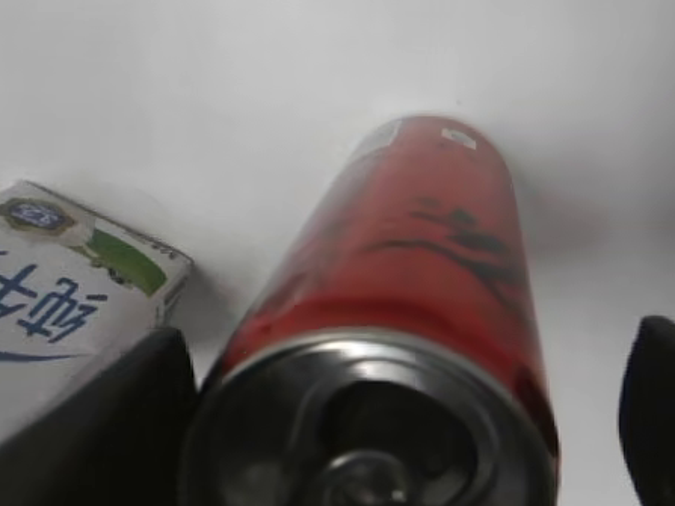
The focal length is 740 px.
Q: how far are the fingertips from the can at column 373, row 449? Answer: 2.3 centimetres.
